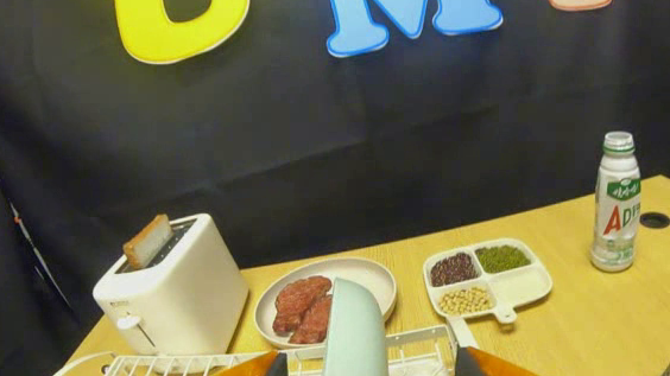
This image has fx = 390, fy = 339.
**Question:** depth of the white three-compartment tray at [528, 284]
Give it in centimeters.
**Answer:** Around 44.8 cm.

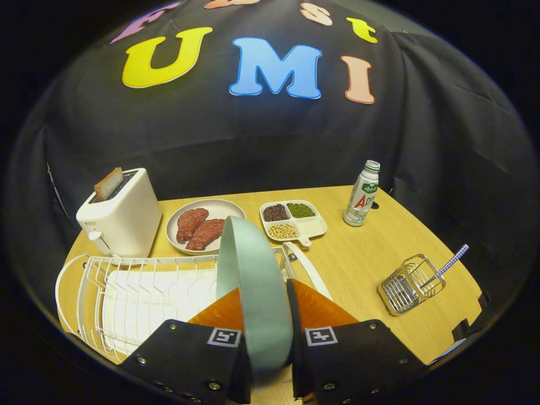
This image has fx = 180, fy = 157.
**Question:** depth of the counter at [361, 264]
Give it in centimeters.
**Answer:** Around 36.0 cm.

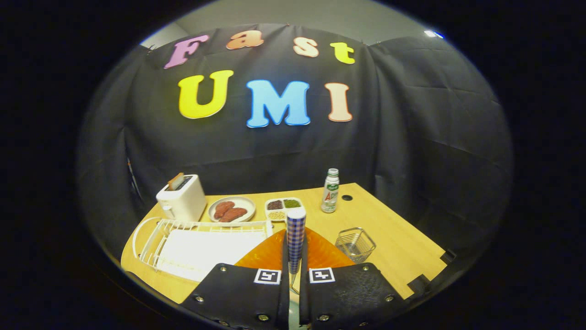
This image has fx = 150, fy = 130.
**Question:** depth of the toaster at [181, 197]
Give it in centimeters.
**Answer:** Around 39.1 cm.

